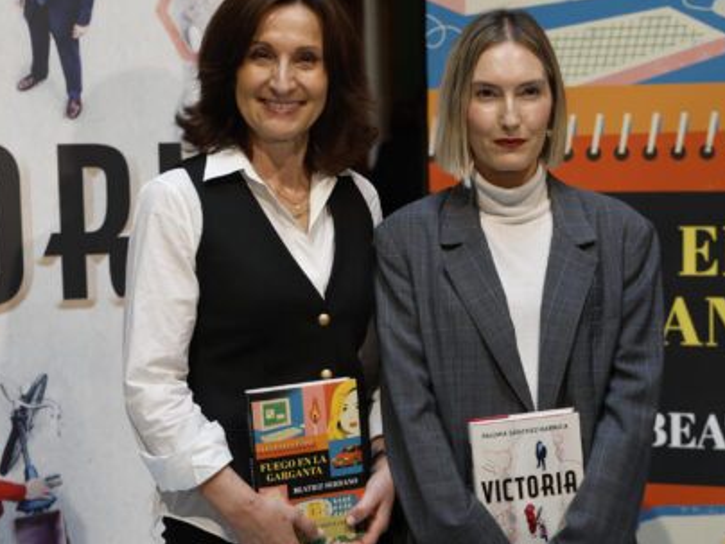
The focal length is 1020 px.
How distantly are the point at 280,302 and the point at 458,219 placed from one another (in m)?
0.32

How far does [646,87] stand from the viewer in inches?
99.2

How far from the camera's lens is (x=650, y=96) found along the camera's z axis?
2.52 m

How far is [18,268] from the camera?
261 centimetres

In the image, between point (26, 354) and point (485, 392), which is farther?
point (26, 354)

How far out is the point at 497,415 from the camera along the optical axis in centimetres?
159

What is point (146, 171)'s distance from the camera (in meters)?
2.63

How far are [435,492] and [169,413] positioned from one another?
1.39 feet

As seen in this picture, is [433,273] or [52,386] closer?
[433,273]

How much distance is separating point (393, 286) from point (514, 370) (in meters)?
0.24

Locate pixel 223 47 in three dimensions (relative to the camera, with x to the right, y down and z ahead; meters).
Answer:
(-0.23, -0.37, 1.69)

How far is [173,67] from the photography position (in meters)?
2.63

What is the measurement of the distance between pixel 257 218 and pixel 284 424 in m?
0.33

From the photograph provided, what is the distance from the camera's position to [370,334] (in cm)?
182

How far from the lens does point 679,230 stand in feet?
8.26

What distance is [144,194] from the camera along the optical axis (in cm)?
165

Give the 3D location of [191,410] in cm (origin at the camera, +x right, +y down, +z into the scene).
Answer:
(-26, 21, 160)

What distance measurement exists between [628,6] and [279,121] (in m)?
1.23

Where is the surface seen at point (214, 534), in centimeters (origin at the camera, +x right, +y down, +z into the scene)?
(-24, 42, 165)

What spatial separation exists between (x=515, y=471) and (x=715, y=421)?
3.81 ft
